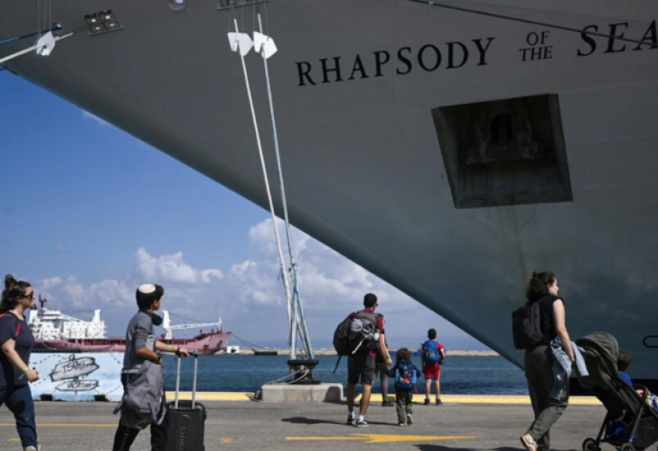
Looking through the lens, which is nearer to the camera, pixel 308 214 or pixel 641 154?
pixel 641 154

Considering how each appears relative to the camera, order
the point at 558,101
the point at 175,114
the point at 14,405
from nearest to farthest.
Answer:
the point at 14,405 → the point at 558,101 → the point at 175,114

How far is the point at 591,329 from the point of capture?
10.6 m

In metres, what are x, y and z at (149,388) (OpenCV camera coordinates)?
(-1.11, 1.01, 4.79)

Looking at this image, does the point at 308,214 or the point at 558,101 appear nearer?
the point at 558,101

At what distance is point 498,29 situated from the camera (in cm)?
891

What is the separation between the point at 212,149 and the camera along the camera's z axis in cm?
1102

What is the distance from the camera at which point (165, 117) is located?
10930 millimetres

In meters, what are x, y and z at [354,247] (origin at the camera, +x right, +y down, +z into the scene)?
(0.37, 0.32, 11.06)

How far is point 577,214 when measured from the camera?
9.81 meters

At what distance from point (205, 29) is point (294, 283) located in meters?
3.47

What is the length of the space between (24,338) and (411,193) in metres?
5.89

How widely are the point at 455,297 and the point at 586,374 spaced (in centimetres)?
576

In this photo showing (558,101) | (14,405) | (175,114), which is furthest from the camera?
(175,114)

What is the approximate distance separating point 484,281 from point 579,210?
1663mm

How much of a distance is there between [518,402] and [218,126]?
547 centimetres

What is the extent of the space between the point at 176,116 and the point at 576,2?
545 centimetres

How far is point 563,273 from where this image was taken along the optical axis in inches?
404

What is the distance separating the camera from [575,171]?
9.54 metres

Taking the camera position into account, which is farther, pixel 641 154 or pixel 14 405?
pixel 641 154

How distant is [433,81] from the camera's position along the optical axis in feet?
31.0

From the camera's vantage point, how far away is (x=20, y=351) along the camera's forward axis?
5469 mm

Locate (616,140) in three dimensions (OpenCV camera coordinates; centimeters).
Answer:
(339, -101, 915)
